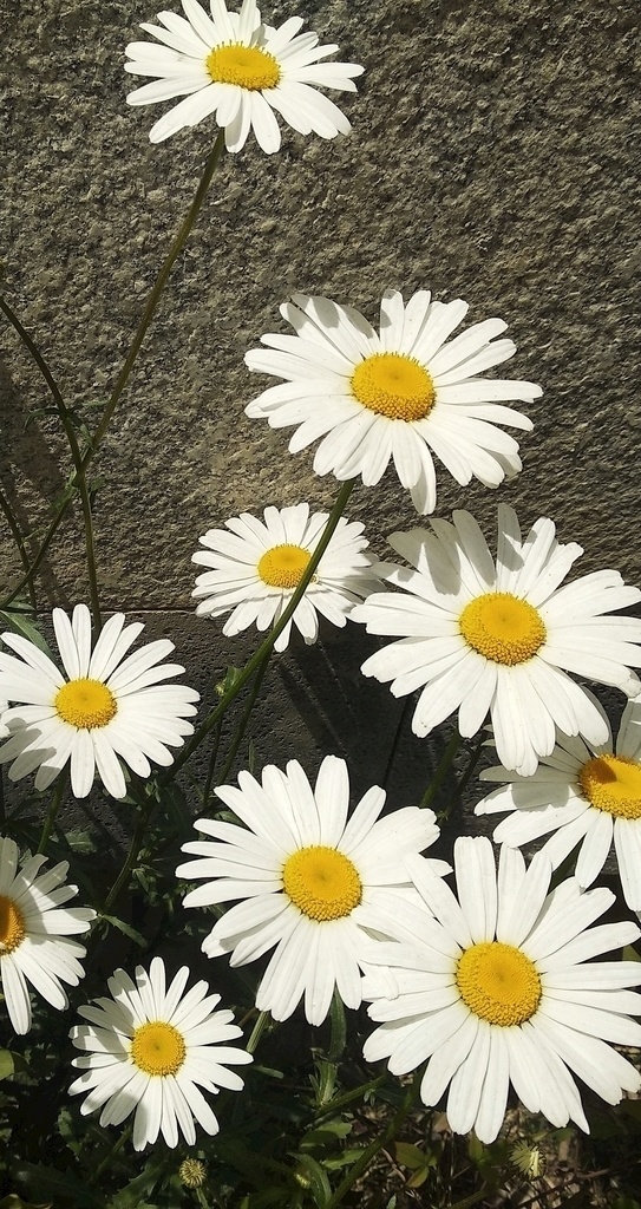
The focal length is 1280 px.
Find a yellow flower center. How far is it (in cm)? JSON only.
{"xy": [502, 627], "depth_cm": 31.9}
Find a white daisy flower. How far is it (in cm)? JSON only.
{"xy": [392, 392], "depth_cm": 30.9}
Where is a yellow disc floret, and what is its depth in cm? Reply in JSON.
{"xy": [498, 984], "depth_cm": 29.3}
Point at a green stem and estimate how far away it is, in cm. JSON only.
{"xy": [268, 639], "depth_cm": 32.9}
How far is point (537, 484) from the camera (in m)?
0.445
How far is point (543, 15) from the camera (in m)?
0.349
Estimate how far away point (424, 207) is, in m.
0.382
